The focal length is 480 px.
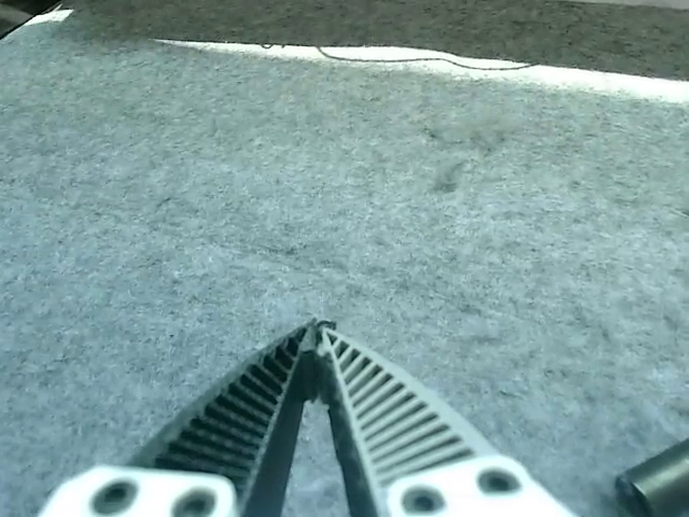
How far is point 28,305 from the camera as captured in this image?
0.249 meters

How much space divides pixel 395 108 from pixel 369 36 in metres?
0.095

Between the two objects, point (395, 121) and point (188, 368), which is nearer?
point (188, 368)

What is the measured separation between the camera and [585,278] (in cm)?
22.6

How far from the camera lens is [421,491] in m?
0.074

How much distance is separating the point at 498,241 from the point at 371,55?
0.194 m

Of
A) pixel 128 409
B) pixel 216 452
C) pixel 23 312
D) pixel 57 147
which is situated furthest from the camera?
pixel 57 147

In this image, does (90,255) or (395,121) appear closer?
(90,255)

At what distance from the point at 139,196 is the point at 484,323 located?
21.1cm

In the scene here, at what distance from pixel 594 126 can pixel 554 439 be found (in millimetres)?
194

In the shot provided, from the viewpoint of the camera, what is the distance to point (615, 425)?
18.5 cm

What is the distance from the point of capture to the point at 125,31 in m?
0.424

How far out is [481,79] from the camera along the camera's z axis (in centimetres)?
33.0

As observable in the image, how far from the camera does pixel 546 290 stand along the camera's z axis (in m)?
0.225

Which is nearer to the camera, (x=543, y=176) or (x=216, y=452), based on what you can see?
(x=216, y=452)

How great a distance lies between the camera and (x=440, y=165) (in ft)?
0.926

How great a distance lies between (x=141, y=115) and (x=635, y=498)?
1.151ft

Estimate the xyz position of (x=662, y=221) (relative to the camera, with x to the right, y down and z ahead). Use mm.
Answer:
(158, -18, 242)

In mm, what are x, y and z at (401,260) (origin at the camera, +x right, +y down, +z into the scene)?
(28, 1, 243)

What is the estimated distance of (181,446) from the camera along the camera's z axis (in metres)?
0.086

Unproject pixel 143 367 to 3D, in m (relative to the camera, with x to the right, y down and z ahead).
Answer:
(-0.091, 0.050, 0.221)

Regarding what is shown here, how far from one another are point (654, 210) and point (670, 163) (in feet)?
0.132

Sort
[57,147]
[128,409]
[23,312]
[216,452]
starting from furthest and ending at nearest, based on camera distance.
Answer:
1. [57,147]
2. [23,312]
3. [128,409]
4. [216,452]
